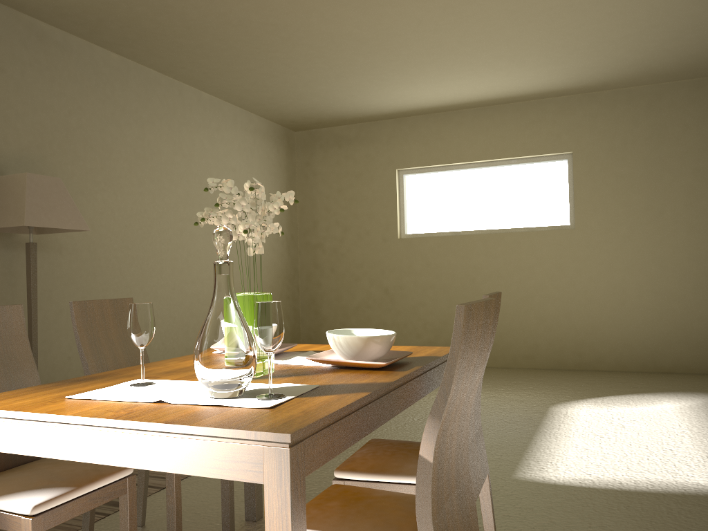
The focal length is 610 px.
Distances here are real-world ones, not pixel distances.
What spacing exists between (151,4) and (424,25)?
1.99 metres

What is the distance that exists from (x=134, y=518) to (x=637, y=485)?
2391mm

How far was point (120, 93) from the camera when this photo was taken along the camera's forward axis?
5.14m

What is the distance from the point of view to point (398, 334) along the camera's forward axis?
7429 mm

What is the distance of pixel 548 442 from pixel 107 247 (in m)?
3.62

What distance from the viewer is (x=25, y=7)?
4219 mm

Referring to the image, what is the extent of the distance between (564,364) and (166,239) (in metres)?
4.36

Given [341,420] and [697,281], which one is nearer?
[341,420]

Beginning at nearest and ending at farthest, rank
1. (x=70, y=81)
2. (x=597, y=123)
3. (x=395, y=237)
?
(x=70, y=81), (x=597, y=123), (x=395, y=237)

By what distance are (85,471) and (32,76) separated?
3422 millimetres

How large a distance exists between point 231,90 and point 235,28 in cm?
154

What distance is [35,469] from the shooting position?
1.99 m

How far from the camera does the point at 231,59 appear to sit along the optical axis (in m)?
5.32

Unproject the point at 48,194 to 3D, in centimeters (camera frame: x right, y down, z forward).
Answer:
(-193, -45, 387)

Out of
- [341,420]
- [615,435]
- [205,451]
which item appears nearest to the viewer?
[205,451]

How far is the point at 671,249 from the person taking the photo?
6.30 metres

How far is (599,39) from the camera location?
5.08 m

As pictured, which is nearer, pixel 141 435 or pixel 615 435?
pixel 141 435

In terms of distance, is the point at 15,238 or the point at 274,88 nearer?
the point at 15,238

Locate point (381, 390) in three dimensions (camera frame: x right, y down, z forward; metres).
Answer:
(0.07, 0.33, 1.61)

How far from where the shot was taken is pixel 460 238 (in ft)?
23.4

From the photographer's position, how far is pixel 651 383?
578cm

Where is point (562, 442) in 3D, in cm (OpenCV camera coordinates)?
(132, 112, 388)
